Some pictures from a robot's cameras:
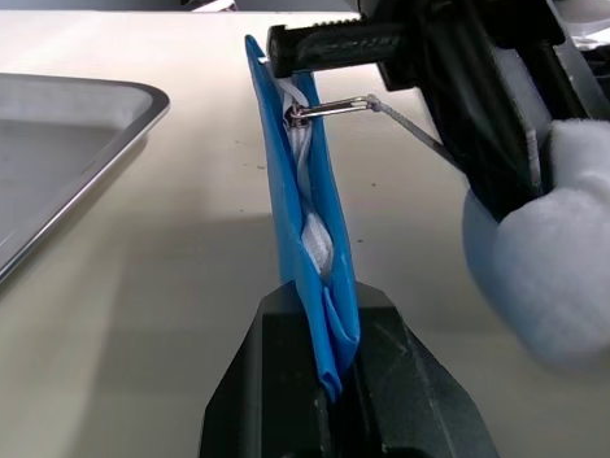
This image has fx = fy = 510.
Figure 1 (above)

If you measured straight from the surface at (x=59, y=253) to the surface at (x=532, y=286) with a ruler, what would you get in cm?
The surface at (x=59, y=253) and the surface at (x=532, y=286) are 19.8cm apart.
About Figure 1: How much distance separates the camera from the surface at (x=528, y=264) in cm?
Looking through the camera, the surface at (x=528, y=264) is about 9.5cm away.
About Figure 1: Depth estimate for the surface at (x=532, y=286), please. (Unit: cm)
The range from the camera to the surface at (x=532, y=286) is 9.4cm.
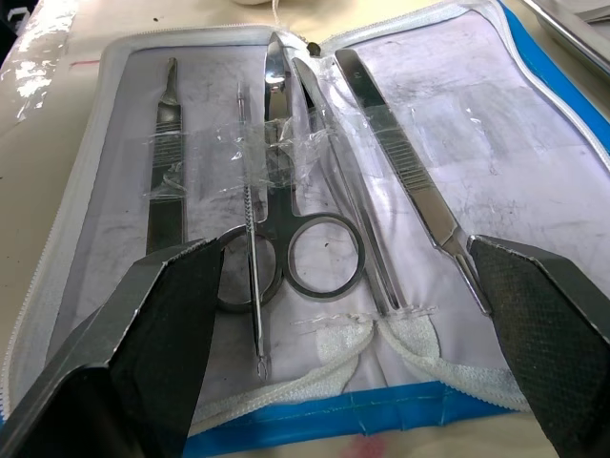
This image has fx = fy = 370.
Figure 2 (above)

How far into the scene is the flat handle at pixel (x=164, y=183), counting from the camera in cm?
The distance from the camera to the flat handle at pixel (x=164, y=183) is 12.2cm.
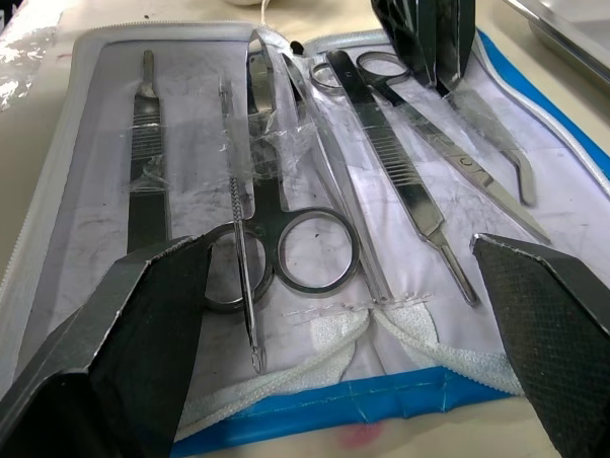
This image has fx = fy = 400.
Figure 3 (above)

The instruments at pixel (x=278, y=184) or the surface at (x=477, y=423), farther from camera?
As for the instruments at pixel (x=278, y=184) and the surface at (x=477, y=423), the farther away is the instruments at pixel (x=278, y=184).
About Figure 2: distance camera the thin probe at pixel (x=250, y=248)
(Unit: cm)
Measured from the camera, the thin probe at pixel (x=250, y=248) is 10.5cm away.
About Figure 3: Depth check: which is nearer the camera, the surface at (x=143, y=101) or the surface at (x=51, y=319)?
Of the surface at (x=143, y=101) and the surface at (x=51, y=319), the camera is closer to the surface at (x=51, y=319).
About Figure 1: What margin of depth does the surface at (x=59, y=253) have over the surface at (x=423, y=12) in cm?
The depth of the surface at (x=59, y=253) minus the depth of the surface at (x=423, y=12) comes out to 9.1cm.
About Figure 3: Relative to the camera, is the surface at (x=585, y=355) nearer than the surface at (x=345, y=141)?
yes
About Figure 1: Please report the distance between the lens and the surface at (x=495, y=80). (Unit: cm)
The surface at (x=495, y=80) is at a depth of 12.2cm.
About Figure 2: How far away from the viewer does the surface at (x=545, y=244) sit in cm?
The distance between the lens and the surface at (x=545, y=244) is 10.1cm.
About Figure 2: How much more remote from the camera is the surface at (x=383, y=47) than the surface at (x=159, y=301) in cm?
The offset in depth of the surface at (x=383, y=47) relative to the surface at (x=159, y=301) is 9.7cm.
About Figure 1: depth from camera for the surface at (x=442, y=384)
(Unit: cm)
The scene depth at the surface at (x=442, y=384) is 6.5cm.
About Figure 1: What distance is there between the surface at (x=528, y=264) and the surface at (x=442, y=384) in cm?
distance from the surface at (x=528, y=264) to the surface at (x=442, y=384) is roughly 4.0cm
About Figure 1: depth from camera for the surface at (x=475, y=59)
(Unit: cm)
The distance between the lens and the surface at (x=475, y=59) is 12.4cm.
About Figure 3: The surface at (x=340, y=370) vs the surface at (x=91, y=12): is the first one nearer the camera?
yes
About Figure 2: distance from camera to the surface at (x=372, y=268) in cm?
The scene depth at the surface at (x=372, y=268) is 10.1cm.
